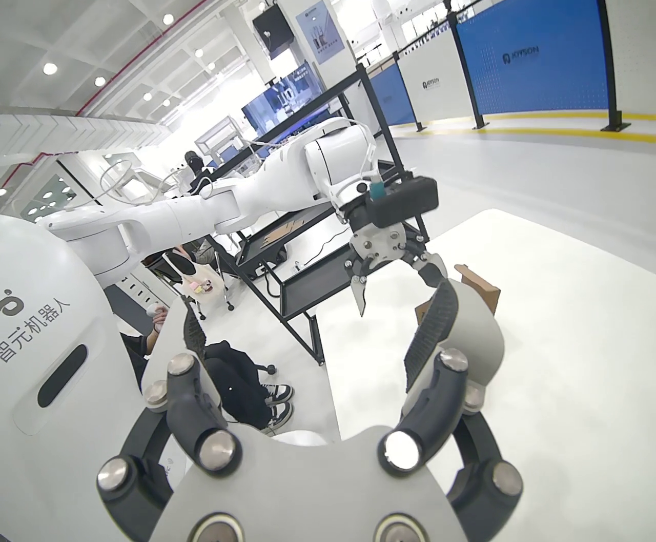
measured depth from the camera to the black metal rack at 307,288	1.27 m
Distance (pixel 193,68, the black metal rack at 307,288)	5.98 m
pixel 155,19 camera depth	3.36 m
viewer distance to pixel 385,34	4.10 m
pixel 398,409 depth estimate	0.42 m
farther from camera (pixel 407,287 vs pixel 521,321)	pixel 407,287
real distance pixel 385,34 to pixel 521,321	5.69 m
